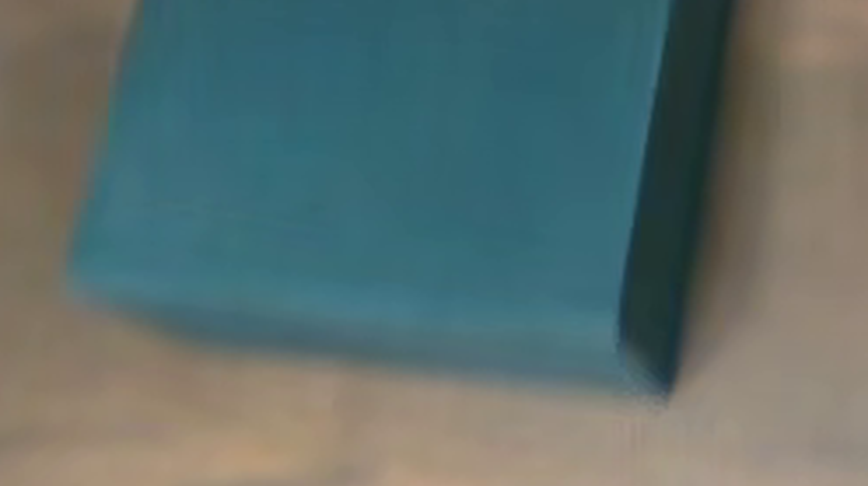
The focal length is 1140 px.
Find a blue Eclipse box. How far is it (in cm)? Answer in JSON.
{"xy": [397, 183], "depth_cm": 35.7}
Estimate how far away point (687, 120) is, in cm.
37.9
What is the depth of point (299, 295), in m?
0.361
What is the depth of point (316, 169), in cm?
36.8
